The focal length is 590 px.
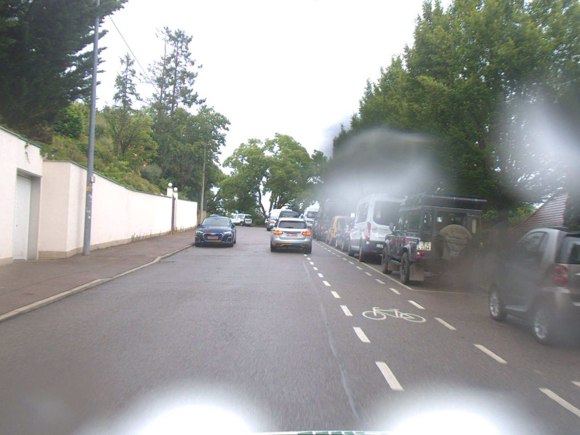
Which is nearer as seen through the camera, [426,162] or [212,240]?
[426,162]

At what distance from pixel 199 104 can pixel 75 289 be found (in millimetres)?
48345

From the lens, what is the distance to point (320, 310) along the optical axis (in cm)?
958

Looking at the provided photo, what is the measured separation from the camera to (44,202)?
1861cm

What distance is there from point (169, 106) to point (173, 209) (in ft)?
69.3

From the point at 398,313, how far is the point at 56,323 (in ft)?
17.2

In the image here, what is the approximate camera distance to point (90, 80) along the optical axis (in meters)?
21.9

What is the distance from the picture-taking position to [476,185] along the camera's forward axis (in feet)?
51.9

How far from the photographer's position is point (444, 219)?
45.0 feet

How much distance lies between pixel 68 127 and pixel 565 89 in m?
22.8

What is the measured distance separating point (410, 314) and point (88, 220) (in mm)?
12933

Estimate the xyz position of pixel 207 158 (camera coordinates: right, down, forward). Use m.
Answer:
(-7.78, -5.33, 55.60)

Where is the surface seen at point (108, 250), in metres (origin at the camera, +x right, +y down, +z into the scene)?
(-6.52, 1.14, 21.28)

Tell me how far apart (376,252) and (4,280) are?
40.8ft

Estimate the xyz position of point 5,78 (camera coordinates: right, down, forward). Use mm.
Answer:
(-8155, -3811, 17100)

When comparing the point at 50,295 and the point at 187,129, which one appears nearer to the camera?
the point at 50,295

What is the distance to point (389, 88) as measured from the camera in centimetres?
2394

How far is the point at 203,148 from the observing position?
54.7m

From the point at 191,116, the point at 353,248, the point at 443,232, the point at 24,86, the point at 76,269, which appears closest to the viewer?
the point at 443,232

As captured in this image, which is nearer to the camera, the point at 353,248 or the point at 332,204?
the point at 353,248

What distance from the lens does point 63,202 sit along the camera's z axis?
733 inches

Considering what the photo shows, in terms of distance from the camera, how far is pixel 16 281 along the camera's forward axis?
12248mm

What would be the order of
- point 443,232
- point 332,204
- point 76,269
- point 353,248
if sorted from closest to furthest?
point 443,232 → point 76,269 → point 353,248 → point 332,204
